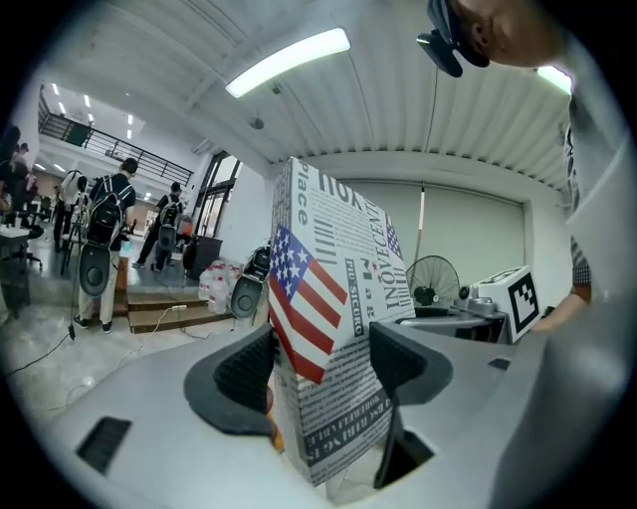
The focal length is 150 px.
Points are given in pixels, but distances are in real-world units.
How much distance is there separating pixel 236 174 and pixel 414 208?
4602 mm

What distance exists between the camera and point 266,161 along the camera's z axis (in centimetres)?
259.6

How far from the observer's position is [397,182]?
1934mm

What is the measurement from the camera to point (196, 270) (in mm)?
2238

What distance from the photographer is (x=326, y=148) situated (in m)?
2.050

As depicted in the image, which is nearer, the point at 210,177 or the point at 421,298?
the point at 421,298

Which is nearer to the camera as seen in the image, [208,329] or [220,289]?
[208,329]

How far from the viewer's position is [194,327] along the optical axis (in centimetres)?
139.3

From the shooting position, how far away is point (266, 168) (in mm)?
2675

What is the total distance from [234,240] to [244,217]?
542 millimetres

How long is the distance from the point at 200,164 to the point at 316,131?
635.2 cm

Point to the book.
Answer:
(332, 329)

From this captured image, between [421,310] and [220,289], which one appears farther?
[220,289]

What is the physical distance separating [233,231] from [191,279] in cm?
133.2

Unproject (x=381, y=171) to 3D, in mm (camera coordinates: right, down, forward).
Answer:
(876, -1085, 1856)

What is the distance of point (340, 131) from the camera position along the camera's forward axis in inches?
65.09

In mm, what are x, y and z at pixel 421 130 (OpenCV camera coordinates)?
(1190, -1378, 1255)

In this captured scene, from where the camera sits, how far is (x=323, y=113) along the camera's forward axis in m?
1.399
